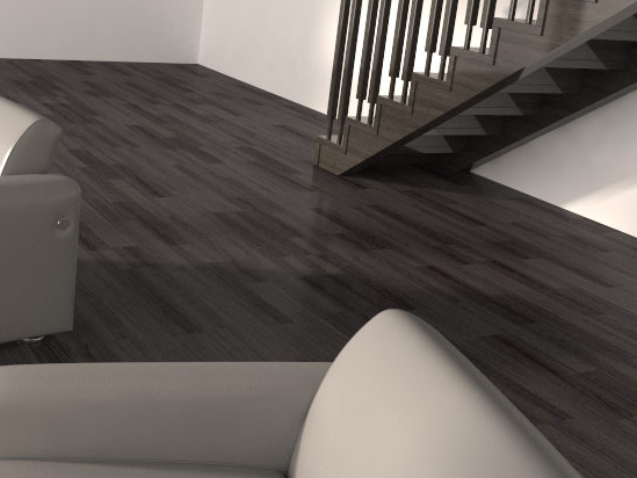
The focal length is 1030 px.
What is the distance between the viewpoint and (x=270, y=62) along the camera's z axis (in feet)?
28.0

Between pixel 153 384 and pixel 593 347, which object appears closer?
pixel 153 384

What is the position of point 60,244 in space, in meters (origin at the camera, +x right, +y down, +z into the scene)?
(-0.81, 0.02, 3.19)

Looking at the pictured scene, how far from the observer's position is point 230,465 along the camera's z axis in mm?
1955

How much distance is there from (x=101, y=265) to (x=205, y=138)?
102 inches

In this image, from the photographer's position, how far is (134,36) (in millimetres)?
9283

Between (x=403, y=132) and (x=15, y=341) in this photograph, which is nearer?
(x=15, y=341)

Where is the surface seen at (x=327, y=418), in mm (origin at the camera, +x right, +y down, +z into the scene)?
(16, 322, 1871)

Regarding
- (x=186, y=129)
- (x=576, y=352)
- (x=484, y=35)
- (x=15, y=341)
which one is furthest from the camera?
(x=186, y=129)

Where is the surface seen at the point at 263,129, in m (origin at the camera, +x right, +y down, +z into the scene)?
(-0.38, -0.76, 7.04)

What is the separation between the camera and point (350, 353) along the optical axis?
75.1 inches

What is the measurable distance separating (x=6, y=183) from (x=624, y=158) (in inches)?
139

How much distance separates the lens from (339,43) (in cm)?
590

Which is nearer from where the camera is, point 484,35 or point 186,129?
point 484,35

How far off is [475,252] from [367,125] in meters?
1.19

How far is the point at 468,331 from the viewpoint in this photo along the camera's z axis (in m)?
3.86

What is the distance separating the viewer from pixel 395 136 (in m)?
5.51

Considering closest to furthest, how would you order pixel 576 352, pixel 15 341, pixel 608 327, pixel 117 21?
1. pixel 15 341
2. pixel 576 352
3. pixel 608 327
4. pixel 117 21

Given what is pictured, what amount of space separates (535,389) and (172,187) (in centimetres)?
248

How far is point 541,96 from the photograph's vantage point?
5807 mm

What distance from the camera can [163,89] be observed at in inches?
319

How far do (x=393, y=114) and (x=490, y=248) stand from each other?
3.28 ft

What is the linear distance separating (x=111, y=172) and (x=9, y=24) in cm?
386
